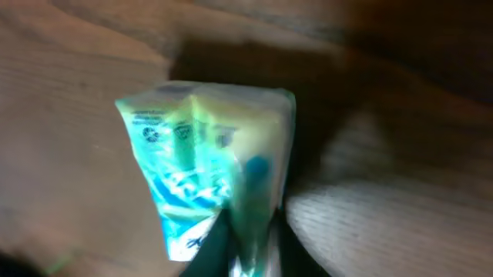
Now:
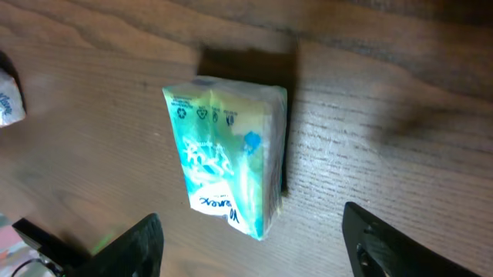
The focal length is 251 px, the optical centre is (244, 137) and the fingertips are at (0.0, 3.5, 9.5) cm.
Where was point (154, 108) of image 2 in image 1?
[95, 115]
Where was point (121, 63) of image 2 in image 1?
[50, 58]
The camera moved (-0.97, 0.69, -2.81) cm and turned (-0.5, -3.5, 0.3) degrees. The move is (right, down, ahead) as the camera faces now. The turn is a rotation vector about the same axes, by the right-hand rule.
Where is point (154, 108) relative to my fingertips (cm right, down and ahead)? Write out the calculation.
Match in image 1: (95, 115)
Lens distortion: small
With the camera's turn undone = (95, 115) rotated by (0.5, 3.5, -0.3) degrees = (115, 114)
Disparity in x = 115 - 154 = -39 px
Pixels from centre = 115 - 244 = -129 px
Depth = (focal length * move right - pixels from centre * move ahead) / disparity = (251 * (-0.97) - (-129) * (-2.81)) / (-39) = (-243.47 - 362.49) / (-39) = -605.96 / (-39) = 15.5 cm
Right of the camera = (x - centre x) * depth / focal length = (154 - 244) * 15.5 / 251 = -5.6 cm
Down from the camera = (y - centre y) * depth / focal length = (108 - 137) * 15.5 / 251 = -1.8 cm
Offset = (right, down, depth) - fingertips = (-5.6, -1.8, 15.5) - (0.0, 3.5, 9.5) = (-5.6, -5.3, 6.0) cm
Between the fingers? no
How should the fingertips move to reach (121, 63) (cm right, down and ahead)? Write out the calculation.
Match in image 1: (50, 58)
Lens distortion: small
With the camera's turn undone = (50, 58) rotated by (0.5, 3.5, -0.3) degrees = (73, 60)
Disparity in x = 73 - 121 = -48 px
Pixels from centre = 73 - 244 = -171 px
Depth = (focal length * move right - pixels from centre * move ahead) / disparity = (251 * (-0.97) - (-171) * (-2.81)) / (-48) = (-243.47 - 480.51) / (-48) = -723.98 / (-48) = 15.1 cm
Right of the camera = (x - centre x) * depth / focal length = (121 - 244) * 15.1 / 251 = -7.4 cm
Down from the camera = (y - centre y) * depth / focal length = (63 - 137) * 15.1 / 251 = -4.5 cm
Offset = (right, down, depth) - fingertips = (-7.4, -4.5, 15.1) - (0.0, 3.5, 9.5) = (-7.4, -8.0, 5.6) cm
Between the fingers? no
